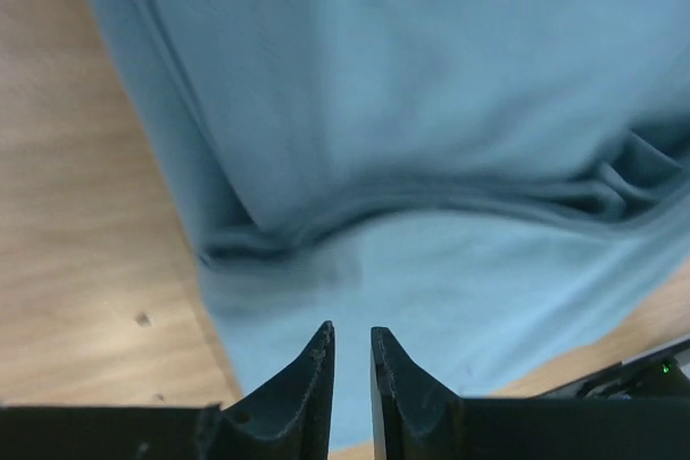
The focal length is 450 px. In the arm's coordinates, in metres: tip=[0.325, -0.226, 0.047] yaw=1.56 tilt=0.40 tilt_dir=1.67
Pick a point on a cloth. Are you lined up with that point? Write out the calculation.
Cloth: at (473, 176)
Spot straight below the gripper: (334, 289)
Gap right in the picture: about 0.053 m
Gap up in the picture: about 0.033 m
Picture right, in the arm's axes = (cos(yaw), sin(yaw)) = (cos(1.56), sin(1.56)) = (0.011, 1.000)
Picture up, in the arm's axes = (-sin(yaw), cos(yaw)) = (-1.000, 0.011)
Move = gap right * picture right + gap up * picture up = 0.053 * (0.011, 1.000) + 0.033 * (-1.000, 0.011) = (-0.032, 0.053) m
Goal = tip + move = (0.325, -0.226) + (-0.032, 0.053) = (0.293, -0.173) m
Length of the move = sqrt((-0.032)^2 + 0.053^2) = 0.062 m
Lined up (within 0.02 m)? 0.062 >= 0.02, so no
